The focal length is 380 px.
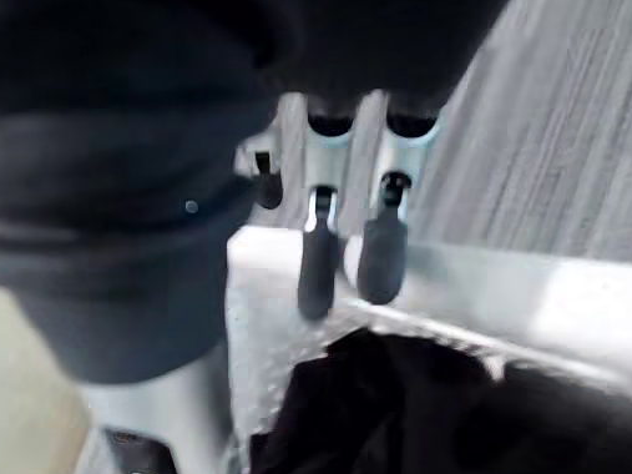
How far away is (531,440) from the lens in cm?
15.3

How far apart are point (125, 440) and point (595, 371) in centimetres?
16.7

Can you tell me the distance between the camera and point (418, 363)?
182mm

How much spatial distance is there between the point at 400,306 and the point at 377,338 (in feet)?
0.068

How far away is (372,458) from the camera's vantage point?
0.152 metres

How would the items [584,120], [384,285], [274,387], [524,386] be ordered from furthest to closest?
[584,120] → [274,387] → [524,386] → [384,285]

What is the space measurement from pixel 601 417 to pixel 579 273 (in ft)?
0.197

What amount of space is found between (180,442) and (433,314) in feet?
0.470

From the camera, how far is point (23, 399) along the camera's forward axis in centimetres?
25.4

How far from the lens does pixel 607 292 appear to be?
0.505 feet

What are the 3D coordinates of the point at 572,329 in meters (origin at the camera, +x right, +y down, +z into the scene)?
(0.106, 0.039, 0.154)

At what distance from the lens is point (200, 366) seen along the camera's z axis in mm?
65

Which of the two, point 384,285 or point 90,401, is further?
point 384,285

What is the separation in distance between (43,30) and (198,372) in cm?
5.2

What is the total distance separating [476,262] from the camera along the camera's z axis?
18.5 cm

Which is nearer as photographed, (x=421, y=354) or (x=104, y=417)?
(x=104, y=417)

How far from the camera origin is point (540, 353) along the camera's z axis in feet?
0.516

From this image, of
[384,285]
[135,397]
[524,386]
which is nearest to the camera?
[135,397]

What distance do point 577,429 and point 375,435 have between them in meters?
0.084

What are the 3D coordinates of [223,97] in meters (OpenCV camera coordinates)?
(-0.013, -0.019, 0.054)

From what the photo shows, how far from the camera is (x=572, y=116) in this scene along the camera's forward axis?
567mm

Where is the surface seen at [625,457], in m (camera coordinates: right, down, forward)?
(0.120, 0.085, 0.139)

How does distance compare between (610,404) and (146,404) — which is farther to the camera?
(610,404)
